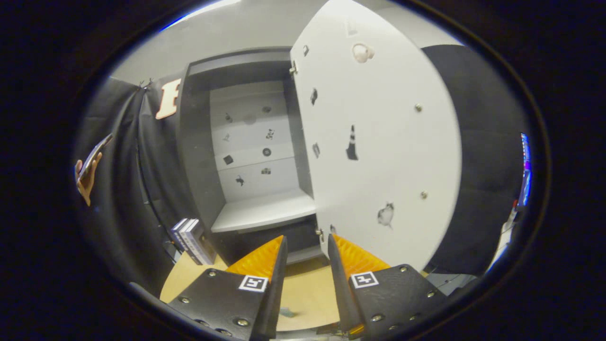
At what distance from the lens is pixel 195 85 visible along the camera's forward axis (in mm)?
332

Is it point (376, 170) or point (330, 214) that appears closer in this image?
point (376, 170)

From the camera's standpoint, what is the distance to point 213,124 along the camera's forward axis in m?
0.565

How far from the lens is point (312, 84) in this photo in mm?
298

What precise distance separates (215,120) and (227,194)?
0.390 meters

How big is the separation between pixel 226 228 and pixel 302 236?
31.6cm

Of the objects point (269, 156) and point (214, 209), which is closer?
point (214, 209)

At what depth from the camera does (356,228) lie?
277 millimetres

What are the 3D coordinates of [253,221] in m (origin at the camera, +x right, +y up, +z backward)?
(-0.151, -0.148, -0.413)

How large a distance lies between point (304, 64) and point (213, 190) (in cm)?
55.5

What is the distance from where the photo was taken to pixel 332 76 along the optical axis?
0.222 metres

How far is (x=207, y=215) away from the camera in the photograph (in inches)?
15.19

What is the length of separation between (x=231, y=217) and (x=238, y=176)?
243mm

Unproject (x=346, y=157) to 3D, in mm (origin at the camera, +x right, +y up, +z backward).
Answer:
(70, 38, -261)

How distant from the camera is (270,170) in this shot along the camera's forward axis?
671 millimetres

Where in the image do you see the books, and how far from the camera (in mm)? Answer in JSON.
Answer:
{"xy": [191, 239], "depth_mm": 477}

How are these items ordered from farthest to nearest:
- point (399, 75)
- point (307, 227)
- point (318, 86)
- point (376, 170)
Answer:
point (307, 227) > point (318, 86) > point (376, 170) > point (399, 75)

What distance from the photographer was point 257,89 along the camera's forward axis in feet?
1.948
